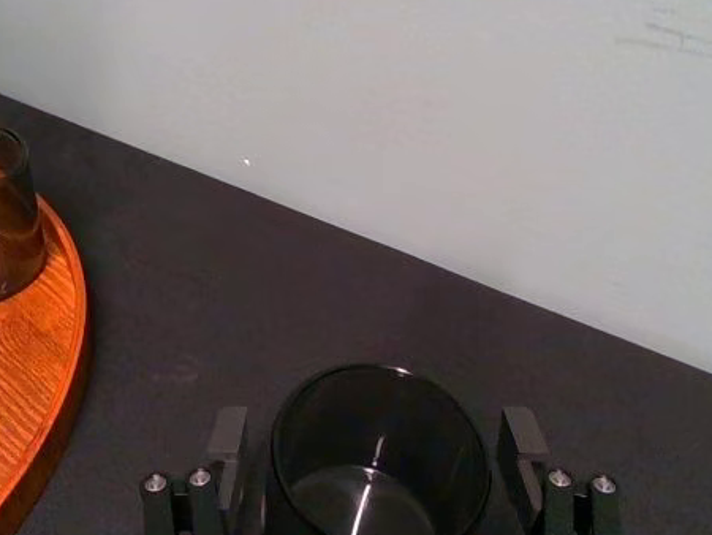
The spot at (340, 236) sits 0.37 m from the camera.
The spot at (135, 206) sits 0.37 m from the camera.
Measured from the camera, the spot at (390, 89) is 0.33 m away.
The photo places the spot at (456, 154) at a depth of 0.33 m.
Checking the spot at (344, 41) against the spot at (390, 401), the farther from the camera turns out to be the spot at (344, 41).
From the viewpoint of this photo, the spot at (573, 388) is 0.30 m away.
